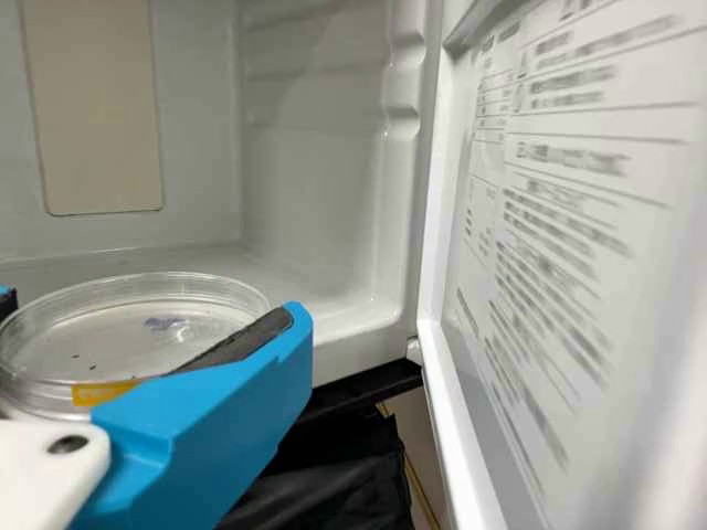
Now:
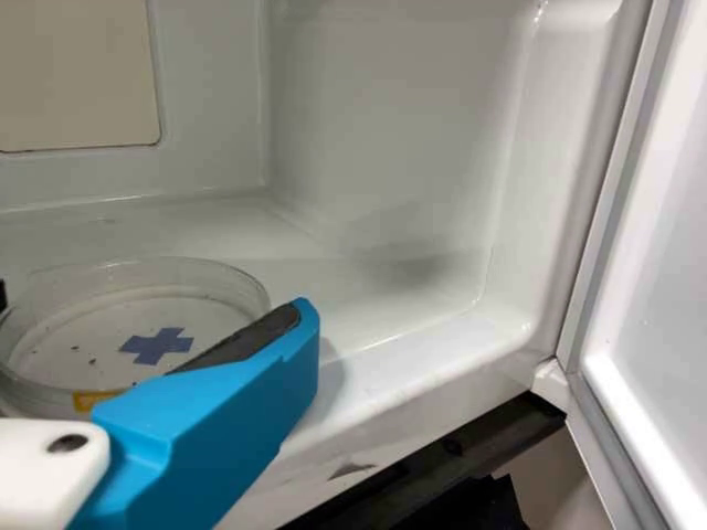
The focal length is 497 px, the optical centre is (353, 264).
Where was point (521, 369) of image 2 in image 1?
[396, 339]
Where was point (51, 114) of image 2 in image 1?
[88, 189]
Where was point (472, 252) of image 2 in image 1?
[366, 270]
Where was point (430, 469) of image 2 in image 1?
[335, 400]
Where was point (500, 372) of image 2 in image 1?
[380, 340]
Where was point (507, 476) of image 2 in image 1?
[392, 415]
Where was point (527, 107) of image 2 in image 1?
[385, 181]
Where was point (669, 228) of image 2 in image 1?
[447, 242]
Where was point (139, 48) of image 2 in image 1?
[152, 144]
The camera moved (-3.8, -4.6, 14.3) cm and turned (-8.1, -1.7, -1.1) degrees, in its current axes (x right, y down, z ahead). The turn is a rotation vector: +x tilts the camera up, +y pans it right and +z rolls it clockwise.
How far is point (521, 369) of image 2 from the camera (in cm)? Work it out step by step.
Match in image 1: (396, 339)
Lens distortion: small
With the camera's turn undone = (396, 339) rotated by (8.1, 1.7, 1.1) degrees = (410, 269)
Parallax in x = 410 - 521 = -111 px
Pixels from centre = 410 - 353 = 57 px
Depth = (focal length · move right - pixels from centre · move ahead) / parallax = (497 · (-3.8) - 57 · 14.3) / (-111) = (-1888.6 - 815.1) / (-111) = -2703.7 / (-111) = 24.4 cm
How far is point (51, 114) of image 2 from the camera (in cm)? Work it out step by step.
Match in image 1: (88, 189)
Lens distortion: small
With the camera's turn undone = (88, 189) rotated by (8.1, 1.7, 1.1) degrees = (101, 112)
Parallax in x = 101 - 51 = 50 px
Pixels from centre = 101 - 353 = -252 px
Depth = (focal length · move right - pixels from centre · move ahead) / parallax = (497 · (-3.8) - (-252) · 14.3) / 50 = (-1888.6 - (-3603.6)) / 50 = 1715 / 50 = 34.3 cm
